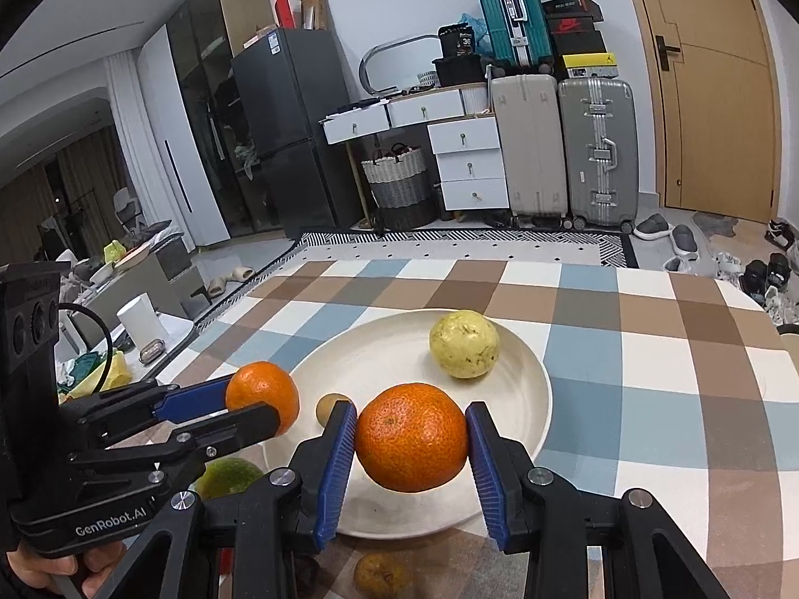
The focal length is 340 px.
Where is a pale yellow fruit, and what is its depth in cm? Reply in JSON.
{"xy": [463, 341], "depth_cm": 21.3}
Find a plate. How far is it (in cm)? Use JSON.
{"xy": [379, 354], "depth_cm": 27.2}
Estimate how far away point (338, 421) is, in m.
0.099
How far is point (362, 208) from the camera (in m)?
2.047
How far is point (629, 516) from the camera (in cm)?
5.3
